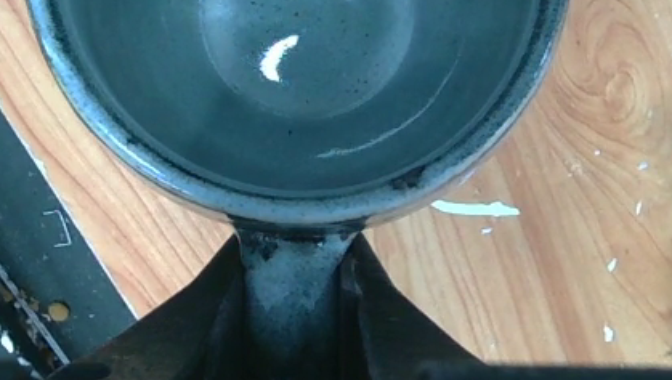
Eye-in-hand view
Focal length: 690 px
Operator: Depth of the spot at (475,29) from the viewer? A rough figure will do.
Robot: 12 centimetres
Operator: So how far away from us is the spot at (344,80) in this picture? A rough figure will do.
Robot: 13 centimetres
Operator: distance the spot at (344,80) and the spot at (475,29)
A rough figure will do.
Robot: 3 centimetres
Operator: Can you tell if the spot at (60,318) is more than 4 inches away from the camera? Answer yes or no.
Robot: yes
